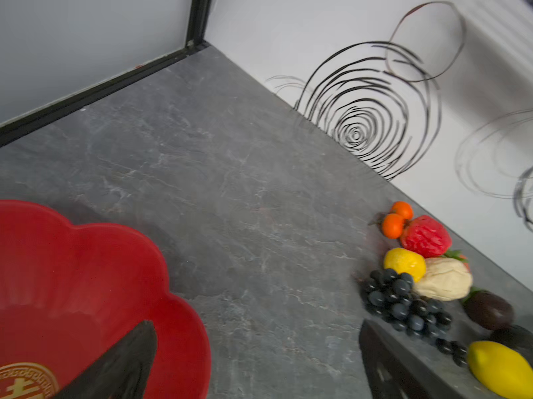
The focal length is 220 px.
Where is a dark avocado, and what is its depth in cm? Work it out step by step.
Location: (488, 309)
Endpoints: (480, 325), (498, 296)
Apparent size = √((498 − 480)² + (325 − 296)²) = 34 px
Actual size ≈ 5.6 cm
Distance from the camera = focal length × actual size ÷ apparent size = 220 × 5.6 ÷ 34 = 36.2 cm
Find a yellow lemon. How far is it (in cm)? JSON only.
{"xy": [501, 369], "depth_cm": 31.8}
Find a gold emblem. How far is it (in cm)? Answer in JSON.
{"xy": [19, 380], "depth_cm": 15.9}
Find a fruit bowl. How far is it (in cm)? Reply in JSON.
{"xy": [48, 286], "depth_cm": 18.4}
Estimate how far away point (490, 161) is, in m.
0.480
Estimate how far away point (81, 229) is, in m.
0.179
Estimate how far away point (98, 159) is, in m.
0.261
